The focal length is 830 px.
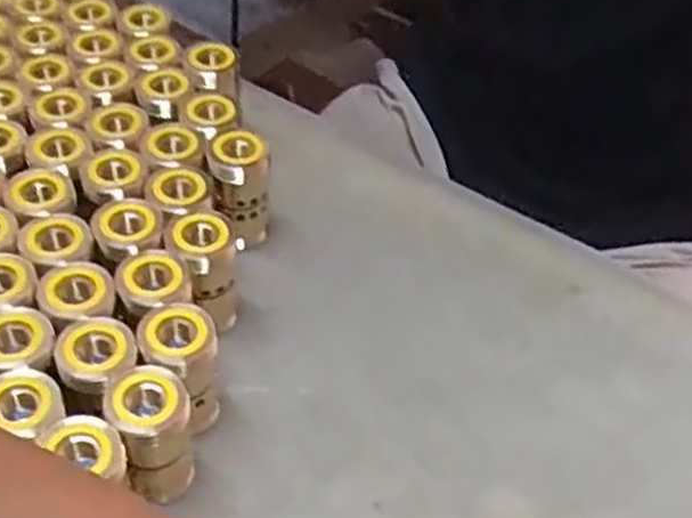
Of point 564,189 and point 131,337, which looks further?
point 564,189

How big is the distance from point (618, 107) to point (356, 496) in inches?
16.04

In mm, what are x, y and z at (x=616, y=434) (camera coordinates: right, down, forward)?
(160, 105, 503)

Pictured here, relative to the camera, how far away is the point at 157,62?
59.0cm

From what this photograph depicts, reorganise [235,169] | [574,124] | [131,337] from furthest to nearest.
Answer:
[574,124]
[235,169]
[131,337]

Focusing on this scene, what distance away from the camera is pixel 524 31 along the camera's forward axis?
722 mm

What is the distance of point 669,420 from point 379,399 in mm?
176

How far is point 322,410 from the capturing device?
1.592 ft

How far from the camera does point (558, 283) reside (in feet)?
1.833

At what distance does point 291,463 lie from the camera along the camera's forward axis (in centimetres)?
45.1

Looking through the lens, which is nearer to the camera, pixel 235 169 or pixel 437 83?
pixel 235 169

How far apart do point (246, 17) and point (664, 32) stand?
355 millimetres

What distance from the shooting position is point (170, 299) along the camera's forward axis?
43.7cm

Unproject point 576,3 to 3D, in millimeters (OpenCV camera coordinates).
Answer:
(179, -198, 701)

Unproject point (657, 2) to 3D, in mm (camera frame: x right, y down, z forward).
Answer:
(231, -188, 670)

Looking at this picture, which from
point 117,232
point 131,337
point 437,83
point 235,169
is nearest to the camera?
point 131,337

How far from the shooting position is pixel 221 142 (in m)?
0.530

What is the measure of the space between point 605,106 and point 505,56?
9.3cm

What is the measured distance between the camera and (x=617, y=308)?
21.99 inches

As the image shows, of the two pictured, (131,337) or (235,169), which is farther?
(235,169)

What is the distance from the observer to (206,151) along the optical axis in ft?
1.715

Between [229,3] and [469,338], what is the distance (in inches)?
16.26

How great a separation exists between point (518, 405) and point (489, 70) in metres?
0.335
